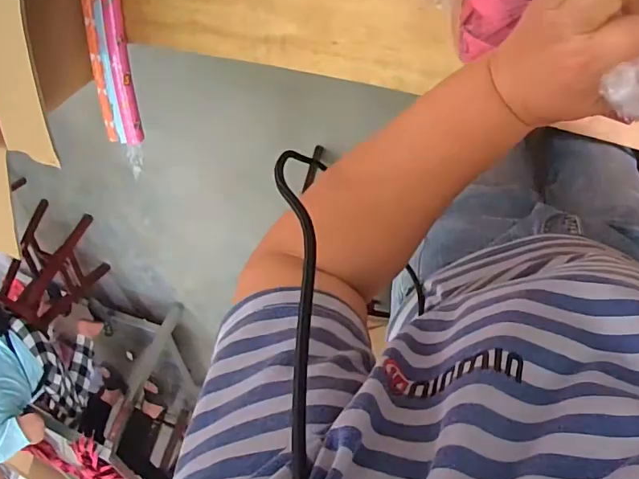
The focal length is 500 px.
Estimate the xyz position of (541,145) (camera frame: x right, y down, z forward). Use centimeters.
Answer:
(32.3, -14.1, 66.9)

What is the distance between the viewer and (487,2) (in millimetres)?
314

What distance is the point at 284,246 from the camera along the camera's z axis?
333mm

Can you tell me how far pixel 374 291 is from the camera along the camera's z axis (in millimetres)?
336

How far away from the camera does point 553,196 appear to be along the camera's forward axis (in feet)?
2.077

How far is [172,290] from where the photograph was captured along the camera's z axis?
6.892 feet

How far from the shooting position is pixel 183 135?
154.8cm

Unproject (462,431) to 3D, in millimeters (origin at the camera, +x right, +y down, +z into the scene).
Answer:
(49, 73, 171)

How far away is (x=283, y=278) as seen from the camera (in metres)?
0.334

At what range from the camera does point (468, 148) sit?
0.290 m

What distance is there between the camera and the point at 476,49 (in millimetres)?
341
